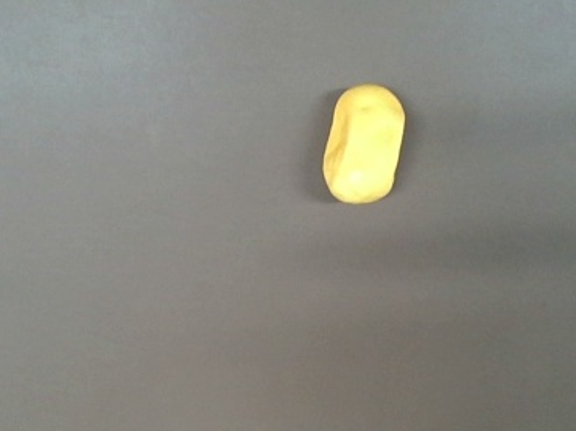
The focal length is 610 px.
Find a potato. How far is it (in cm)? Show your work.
Location: (363, 143)
Endpoints: (352, 203), (376, 85)
Apparent size = √((376 - 352)² + (203 - 85)²) = 120 px
Physical size ≈ 9.1 cm
Distance from the camera = focal length · physical size / apparent size = 610 · 9.1 / 120 = 46.3 cm
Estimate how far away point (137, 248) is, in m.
0.533
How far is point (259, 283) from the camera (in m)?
0.541
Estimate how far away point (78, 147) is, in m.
0.508
